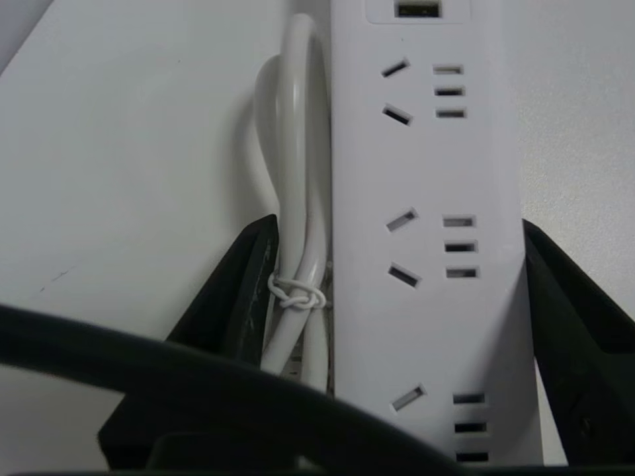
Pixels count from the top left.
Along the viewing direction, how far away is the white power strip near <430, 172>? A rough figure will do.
Approx. 11cm
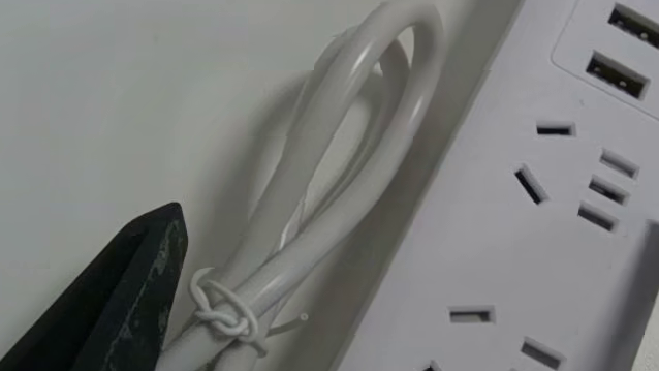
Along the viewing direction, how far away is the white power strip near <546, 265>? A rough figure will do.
Approx. 12cm
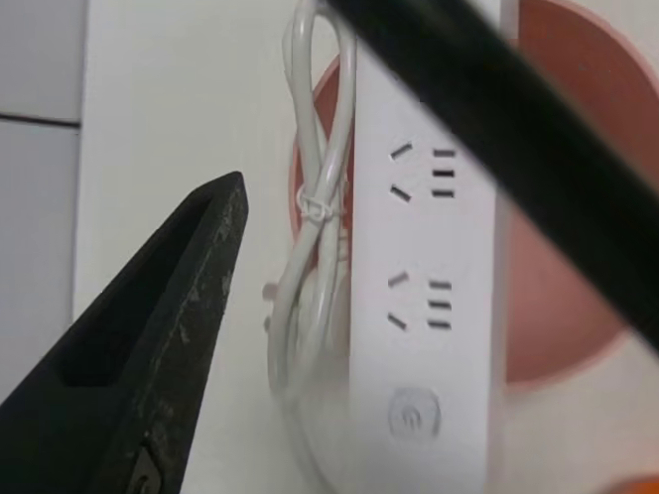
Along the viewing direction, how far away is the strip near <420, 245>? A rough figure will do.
Approx. 21cm
